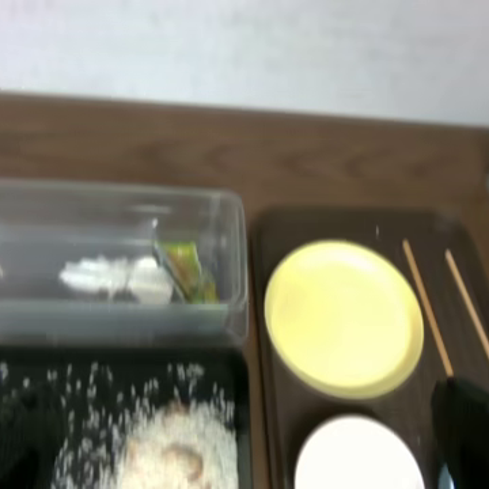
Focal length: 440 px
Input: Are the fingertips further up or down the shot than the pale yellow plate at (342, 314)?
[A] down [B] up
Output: [A] down
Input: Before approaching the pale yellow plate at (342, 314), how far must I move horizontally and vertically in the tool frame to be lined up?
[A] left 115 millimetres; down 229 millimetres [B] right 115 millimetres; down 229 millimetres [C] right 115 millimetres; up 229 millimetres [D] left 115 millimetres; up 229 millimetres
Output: [B] right 115 millimetres; down 229 millimetres
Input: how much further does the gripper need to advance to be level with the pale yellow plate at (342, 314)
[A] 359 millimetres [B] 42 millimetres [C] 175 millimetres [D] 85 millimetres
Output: [A] 359 millimetres
